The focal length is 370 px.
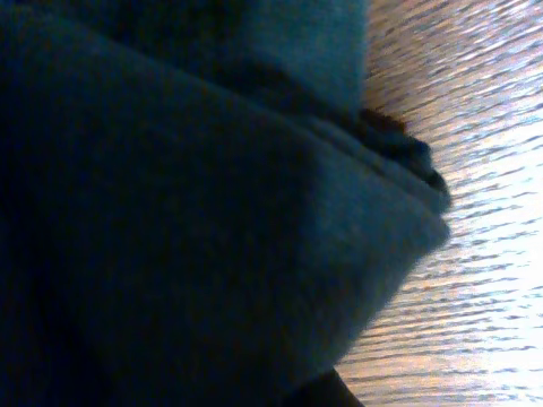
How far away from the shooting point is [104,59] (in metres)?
0.076

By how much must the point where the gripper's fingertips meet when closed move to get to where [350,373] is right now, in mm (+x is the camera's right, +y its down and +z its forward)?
(21, 10, 2)

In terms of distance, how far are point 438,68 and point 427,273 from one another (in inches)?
1.62

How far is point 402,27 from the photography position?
0.199 ft

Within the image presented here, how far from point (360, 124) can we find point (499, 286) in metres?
0.043

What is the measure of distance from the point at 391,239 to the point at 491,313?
1.18 inches

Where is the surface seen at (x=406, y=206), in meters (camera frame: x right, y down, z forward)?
(0.025, 0.001, 0.068)

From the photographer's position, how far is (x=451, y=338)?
0.269 feet

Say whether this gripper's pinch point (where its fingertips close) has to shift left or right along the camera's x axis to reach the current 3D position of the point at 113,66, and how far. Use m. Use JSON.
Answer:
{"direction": "left", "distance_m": 0.033}

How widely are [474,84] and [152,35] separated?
62 mm

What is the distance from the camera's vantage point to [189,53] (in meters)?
0.073

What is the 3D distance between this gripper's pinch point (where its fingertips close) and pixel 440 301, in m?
0.042

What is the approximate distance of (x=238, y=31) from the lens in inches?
2.71

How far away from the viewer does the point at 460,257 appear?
0.242ft

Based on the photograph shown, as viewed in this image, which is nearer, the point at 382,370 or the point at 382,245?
the point at 382,245

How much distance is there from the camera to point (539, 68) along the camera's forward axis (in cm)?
5.7

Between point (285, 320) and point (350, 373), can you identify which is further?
point (350, 373)

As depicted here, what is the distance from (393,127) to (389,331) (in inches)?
1.93

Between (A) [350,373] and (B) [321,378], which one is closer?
(B) [321,378]

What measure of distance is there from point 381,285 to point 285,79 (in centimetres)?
4.4

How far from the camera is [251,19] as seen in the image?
67mm

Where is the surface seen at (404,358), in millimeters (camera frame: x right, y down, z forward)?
(32, 38, 89)

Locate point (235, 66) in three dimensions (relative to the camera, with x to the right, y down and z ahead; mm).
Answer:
(-7, -27, 71)

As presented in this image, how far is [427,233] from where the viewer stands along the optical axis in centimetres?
7.0
